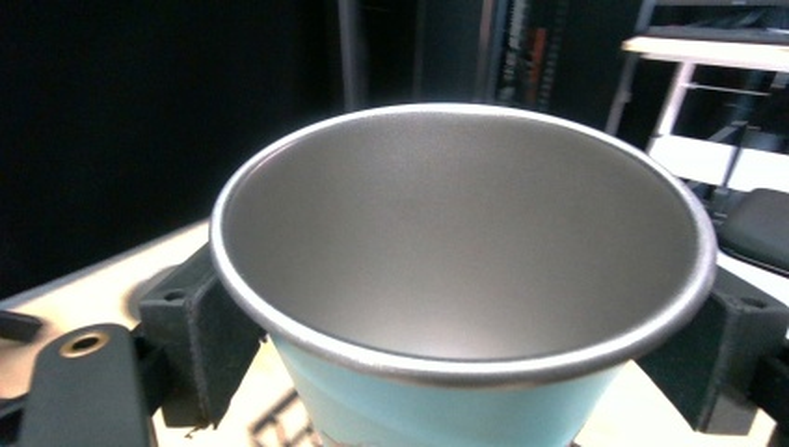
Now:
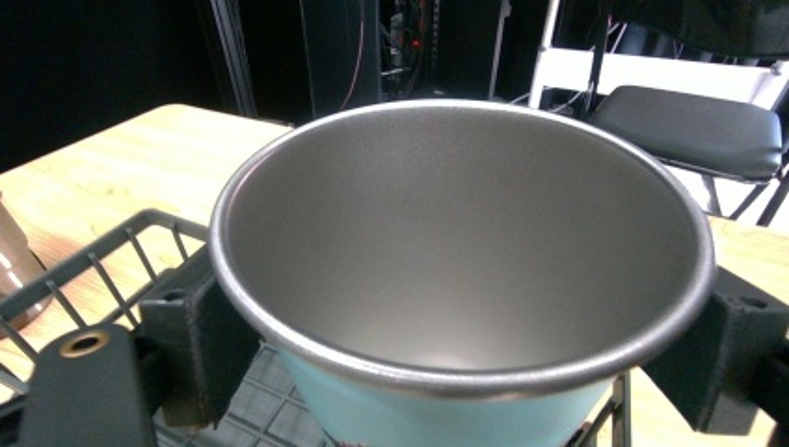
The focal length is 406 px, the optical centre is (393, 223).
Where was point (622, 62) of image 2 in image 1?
[754, 158]
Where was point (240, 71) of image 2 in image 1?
hidden
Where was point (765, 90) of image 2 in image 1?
out of view
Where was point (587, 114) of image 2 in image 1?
[714, 217]
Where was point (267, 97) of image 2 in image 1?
hidden
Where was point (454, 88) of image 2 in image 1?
hidden
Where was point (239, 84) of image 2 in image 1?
hidden
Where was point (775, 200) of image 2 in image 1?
out of view
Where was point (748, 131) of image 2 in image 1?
out of view
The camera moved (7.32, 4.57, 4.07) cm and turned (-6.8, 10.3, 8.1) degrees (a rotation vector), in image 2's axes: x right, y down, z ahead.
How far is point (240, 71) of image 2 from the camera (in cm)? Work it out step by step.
Match in image 1: hidden, so can't triangulate
Estimated depth ≈ 143.0 cm
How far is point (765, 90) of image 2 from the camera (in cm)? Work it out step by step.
Match in image 1: out of view, so can't triangulate
Estimated depth ≈ 136.3 cm
